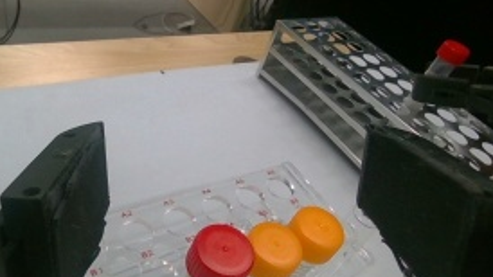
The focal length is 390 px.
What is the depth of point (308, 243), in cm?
14.7
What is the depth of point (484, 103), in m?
0.282
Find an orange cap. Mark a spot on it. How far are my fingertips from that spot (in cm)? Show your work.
Where the fingertips would meet: at (227, 169), depth ~ 11.4 cm
Orange cap: at (313, 225), depth ~ 15.1 cm
Forward = object depth - fingertip depth = 15.1 - 11.4 = 3.7 cm
Right of the fingertips ~ 3.7 cm
Down from the fingertips ~ 2.4 cm
Total distance = sqrt(forward**2 + right**2 + down**2) = sqrt(3.7**2 + 3.7**2 + 2.4**2) = 5.8 cm
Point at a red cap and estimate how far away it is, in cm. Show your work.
Position in the image: (218, 256)
Edges: (191, 245), (247, 273)
Size in pixels = sqrt((247 - 191)**2 + (273 - 245)**2) = 63 px
True size ~ 2.0 cm
Distance from the camera = focal length * true size / size in pixels = 390 * 2.0 / 63 = 12.4 cm
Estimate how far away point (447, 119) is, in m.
0.352
